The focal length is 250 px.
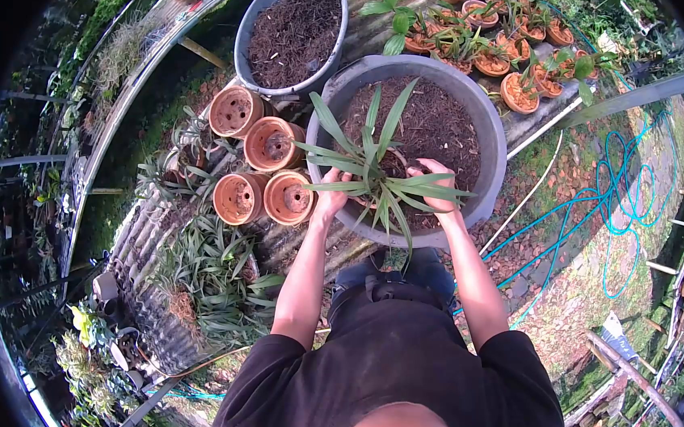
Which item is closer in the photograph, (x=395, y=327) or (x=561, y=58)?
(x=395, y=327)

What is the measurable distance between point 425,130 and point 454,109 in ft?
0.394

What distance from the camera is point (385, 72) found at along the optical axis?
63.3cm

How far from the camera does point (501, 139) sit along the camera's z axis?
54.2 centimetres

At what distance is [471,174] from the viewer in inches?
25.12

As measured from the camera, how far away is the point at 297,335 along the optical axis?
15.32 inches

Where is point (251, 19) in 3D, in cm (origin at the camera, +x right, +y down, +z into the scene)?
(-32.7, -68.6, 63.1)

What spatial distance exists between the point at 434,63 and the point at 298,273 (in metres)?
0.639

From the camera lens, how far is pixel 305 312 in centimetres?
42.7

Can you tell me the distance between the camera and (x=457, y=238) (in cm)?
43.5

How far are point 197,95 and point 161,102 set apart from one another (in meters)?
0.382

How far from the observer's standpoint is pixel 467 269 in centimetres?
41.1

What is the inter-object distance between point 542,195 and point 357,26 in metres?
1.382

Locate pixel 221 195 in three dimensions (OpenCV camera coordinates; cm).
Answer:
(-36.8, -5.9, 69.8)

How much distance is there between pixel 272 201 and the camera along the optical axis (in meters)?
0.716

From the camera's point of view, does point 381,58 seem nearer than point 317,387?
No

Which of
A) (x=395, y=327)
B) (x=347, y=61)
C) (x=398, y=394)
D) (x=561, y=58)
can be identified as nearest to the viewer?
(x=398, y=394)

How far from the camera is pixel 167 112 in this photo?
1.471 m

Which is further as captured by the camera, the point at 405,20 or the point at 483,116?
the point at 483,116

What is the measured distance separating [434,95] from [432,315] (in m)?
0.594

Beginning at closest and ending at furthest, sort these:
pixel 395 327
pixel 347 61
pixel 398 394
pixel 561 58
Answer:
1. pixel 398 394
2. pixel 395 327
3. pixel 561 58
4. pixel 347 61

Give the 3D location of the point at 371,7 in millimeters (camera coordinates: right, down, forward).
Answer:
(76, -645, 569)

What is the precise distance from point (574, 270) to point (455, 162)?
4.913 feet
